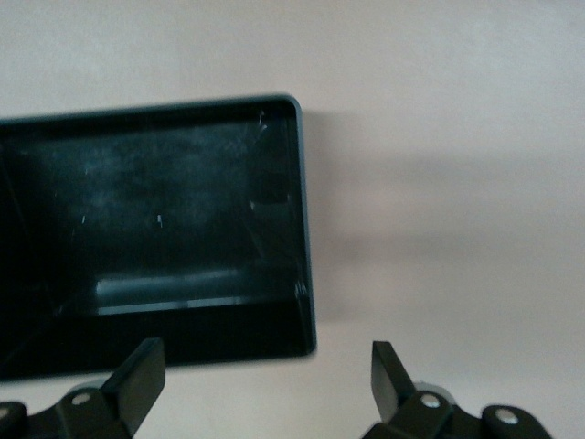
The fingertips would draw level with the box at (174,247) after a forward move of 24.2 cm.
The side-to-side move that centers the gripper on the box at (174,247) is 12.4 cm to the left.
